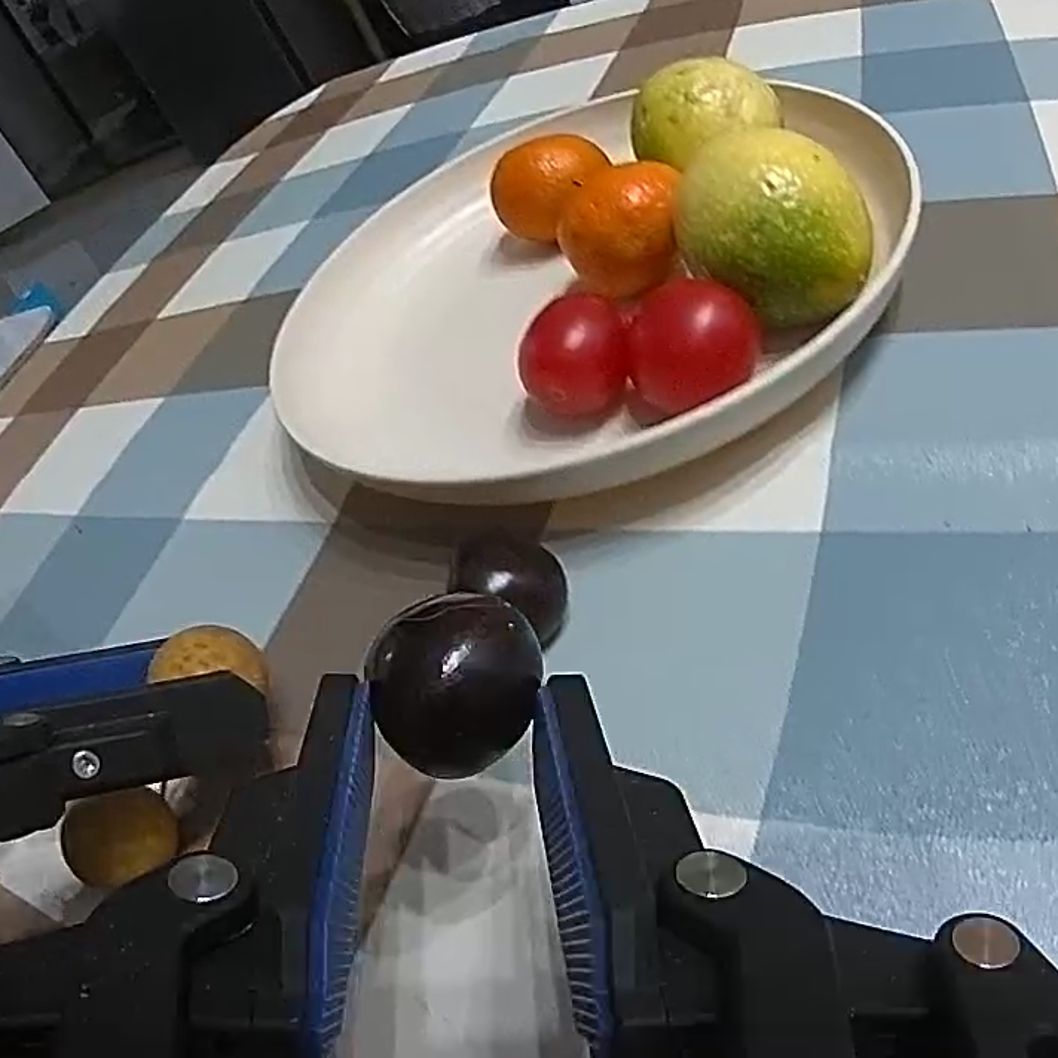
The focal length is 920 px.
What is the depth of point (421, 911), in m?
0.159
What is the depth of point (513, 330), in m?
0.279
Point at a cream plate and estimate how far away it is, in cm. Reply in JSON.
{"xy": [393, 355], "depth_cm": 29.7}
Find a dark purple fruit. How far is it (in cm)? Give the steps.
Position in the image: (450, 670)
Edges: (390, 745), (520, 615)
Size in pixels = sqrt((520 - 390)^2 + (745 - 615)^2) = 184 px
Real size: about 2.6 cm
Depth = focal length * real size / size in pixels = 920 * 2.6 / 184 = 13.0 cm
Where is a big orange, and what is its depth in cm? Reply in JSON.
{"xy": [534, 180], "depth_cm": 28.2}
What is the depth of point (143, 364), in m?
0.410
